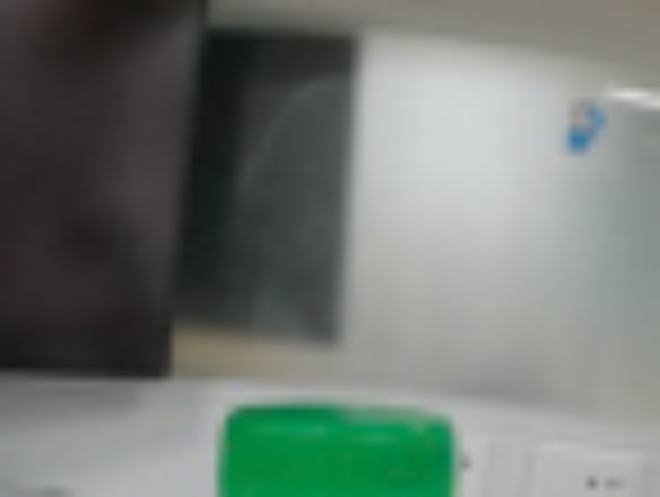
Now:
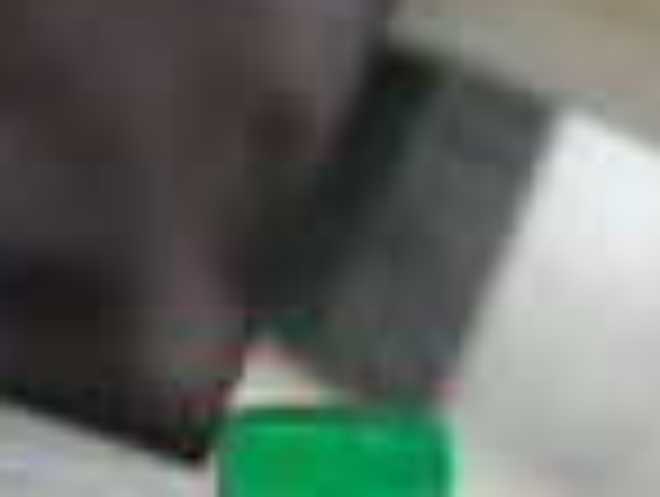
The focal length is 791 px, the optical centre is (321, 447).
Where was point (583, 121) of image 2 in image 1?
[380, 37]
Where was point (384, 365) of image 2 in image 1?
[282, 274]
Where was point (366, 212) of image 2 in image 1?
[233, 155]
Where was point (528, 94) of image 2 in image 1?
[331, 31]
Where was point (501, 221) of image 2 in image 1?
[339, 127]
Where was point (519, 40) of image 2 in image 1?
out of view
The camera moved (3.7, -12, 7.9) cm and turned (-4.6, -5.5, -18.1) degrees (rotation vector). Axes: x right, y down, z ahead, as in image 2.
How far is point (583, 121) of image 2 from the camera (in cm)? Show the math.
In image 1: (380, 37)
Lens distortion: too large to triangulate
Depth ≈ 40.7 cm
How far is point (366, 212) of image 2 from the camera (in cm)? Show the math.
In image 1: (233, 155)
Lens distortion: too large to triangulate
Depth ≈ 45.5 cm
